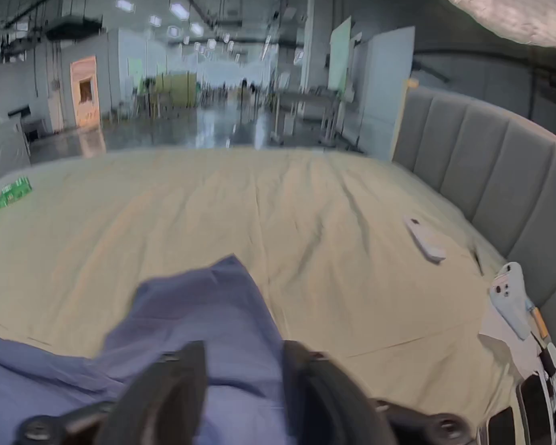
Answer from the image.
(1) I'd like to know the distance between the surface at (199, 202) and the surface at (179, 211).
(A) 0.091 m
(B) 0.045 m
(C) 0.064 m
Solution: (B) 0.045 m
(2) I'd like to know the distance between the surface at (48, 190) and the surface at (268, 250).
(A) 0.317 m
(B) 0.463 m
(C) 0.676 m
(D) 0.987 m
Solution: (C) 0.676 m
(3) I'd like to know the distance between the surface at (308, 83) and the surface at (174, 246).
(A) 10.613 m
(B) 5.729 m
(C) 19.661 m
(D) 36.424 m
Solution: (B) 5.729 m
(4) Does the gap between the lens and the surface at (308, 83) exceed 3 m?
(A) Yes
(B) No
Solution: (A) Yes
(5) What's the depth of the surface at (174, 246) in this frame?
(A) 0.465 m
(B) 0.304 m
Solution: (B) 0.304 m
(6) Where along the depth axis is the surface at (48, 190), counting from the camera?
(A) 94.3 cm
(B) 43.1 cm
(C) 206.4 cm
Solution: (B) 43.1 cm
